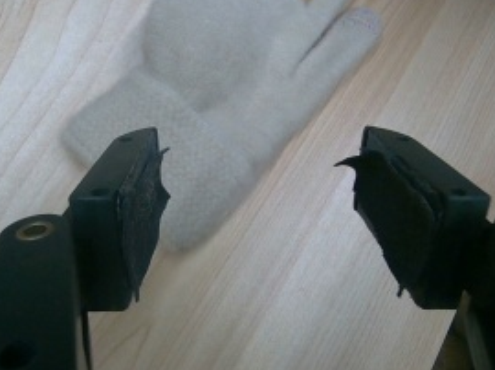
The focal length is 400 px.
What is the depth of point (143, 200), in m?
0.090
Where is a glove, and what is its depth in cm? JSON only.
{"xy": [253, 50], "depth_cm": 19.4}
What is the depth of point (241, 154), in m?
0.182
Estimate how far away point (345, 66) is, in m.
0.215
